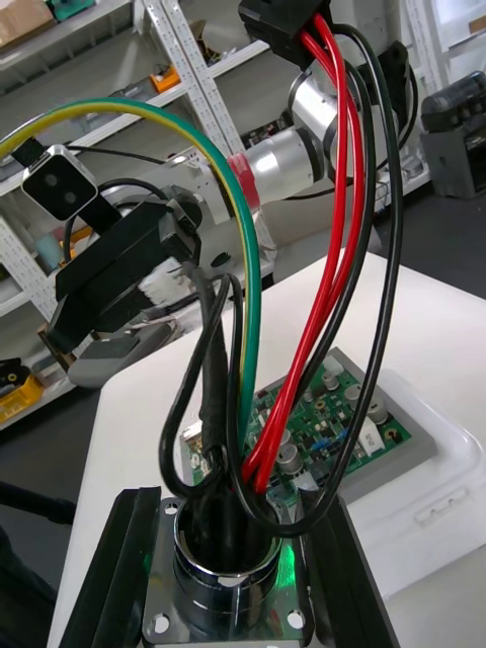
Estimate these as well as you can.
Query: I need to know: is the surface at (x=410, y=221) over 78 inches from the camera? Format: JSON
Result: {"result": true}
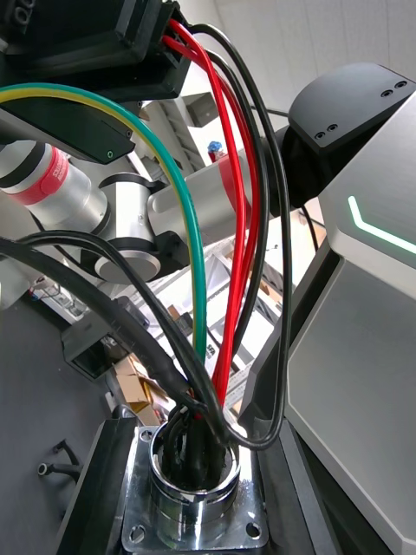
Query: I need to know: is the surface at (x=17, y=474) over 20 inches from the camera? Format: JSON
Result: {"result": true}
